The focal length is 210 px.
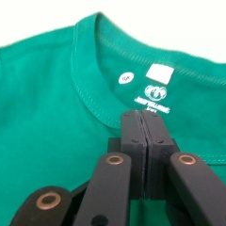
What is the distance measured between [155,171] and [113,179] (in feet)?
0.09

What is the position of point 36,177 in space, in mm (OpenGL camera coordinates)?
(-46, -39, -124)

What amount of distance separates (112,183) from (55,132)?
3.83 inches

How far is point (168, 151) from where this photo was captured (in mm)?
79

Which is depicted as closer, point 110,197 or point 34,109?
point 110,197

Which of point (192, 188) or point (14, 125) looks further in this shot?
point (14, 125)

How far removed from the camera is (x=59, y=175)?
12.4cm

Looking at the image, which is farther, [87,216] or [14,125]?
[14,125]

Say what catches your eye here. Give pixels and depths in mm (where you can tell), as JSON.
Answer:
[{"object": "green T-shirt", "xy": [38, 141], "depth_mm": 144}, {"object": "white label", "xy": [160, 73]}]

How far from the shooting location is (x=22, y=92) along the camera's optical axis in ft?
0.54

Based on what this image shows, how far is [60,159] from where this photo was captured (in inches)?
5.23

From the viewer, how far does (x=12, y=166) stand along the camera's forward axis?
13.2 centimetres

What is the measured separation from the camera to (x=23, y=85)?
166 millimetres

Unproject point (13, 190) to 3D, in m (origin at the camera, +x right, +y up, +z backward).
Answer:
(-0.057, -0.045, -0.119)

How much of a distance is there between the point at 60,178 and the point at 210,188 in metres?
0.09

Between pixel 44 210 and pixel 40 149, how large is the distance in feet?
0.31

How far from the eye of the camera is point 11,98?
0.535 feet

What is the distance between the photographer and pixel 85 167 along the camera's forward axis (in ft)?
0.41
